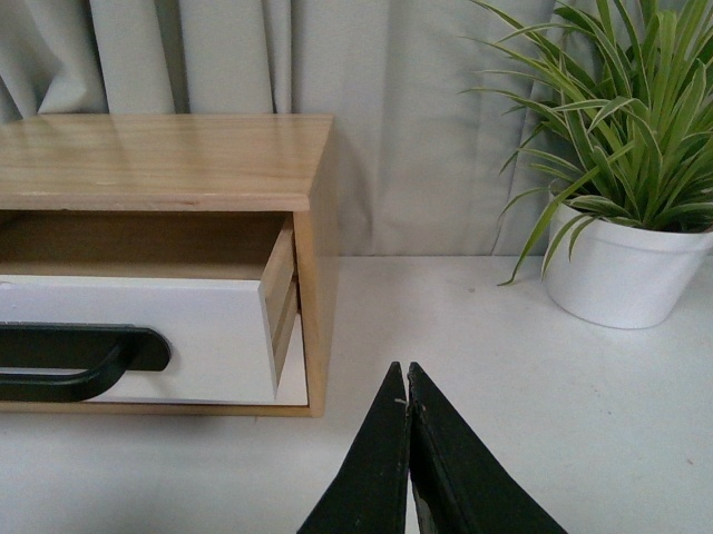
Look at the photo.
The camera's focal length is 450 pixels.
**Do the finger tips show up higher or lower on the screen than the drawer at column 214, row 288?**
Lower

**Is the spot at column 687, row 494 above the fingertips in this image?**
No

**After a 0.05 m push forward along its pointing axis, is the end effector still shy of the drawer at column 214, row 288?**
Yes

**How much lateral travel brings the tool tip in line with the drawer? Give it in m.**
left: 0.077

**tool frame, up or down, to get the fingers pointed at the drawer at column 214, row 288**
down

